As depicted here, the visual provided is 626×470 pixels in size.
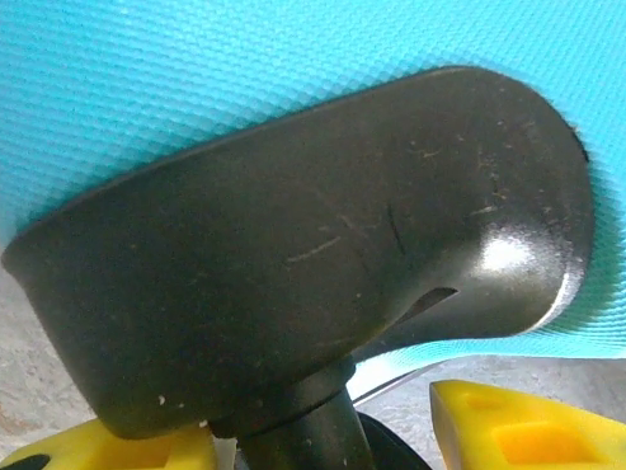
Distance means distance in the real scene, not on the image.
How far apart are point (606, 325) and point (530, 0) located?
5.4 centimetres

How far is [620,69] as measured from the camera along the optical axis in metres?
0.071

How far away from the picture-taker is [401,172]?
0.063 meters

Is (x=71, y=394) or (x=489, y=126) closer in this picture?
(x=489, y=126)

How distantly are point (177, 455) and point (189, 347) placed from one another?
16 millimetres

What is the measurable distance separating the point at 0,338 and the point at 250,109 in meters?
0.216

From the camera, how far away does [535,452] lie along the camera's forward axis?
0.071m

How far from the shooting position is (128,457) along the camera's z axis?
0.235 ft

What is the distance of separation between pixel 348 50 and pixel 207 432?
0.054 m

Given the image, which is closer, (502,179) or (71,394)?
(502,179)

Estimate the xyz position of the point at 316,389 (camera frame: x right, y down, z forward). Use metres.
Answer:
(0.001, 0.020, 0.065)

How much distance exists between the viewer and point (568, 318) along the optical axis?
0.084 m

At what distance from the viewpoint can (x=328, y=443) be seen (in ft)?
0.220

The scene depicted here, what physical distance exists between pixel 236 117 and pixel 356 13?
0.066ft

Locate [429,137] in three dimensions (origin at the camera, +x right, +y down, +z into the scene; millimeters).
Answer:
(15, -13, 63)

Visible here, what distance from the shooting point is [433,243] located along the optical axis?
6.6cm

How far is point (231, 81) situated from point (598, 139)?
5.3 centimetres

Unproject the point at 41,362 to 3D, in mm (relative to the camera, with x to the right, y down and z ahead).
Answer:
(-120, 56, 225)

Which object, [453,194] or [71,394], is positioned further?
[71,394]

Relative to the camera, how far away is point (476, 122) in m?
0.065

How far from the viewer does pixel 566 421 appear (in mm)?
69
